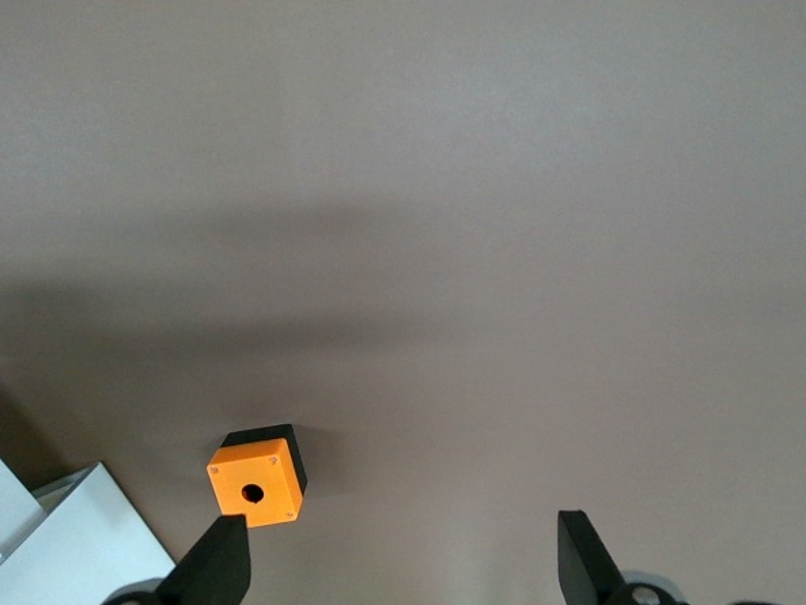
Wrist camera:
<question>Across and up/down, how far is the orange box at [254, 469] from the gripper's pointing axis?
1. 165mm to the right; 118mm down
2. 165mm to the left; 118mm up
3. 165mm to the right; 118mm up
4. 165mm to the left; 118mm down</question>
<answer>4</answer>
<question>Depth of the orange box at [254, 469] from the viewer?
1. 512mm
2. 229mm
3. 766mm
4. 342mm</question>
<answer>1</answer>
